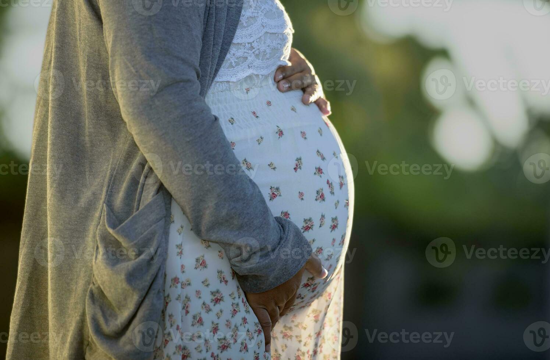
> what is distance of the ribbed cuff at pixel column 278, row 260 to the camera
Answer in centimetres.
91.7 cm
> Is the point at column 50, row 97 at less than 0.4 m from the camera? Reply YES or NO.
NO
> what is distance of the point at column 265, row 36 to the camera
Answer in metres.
1.032 m
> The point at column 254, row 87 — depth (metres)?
1.038 m
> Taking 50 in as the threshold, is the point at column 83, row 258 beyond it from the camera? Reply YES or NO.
NO
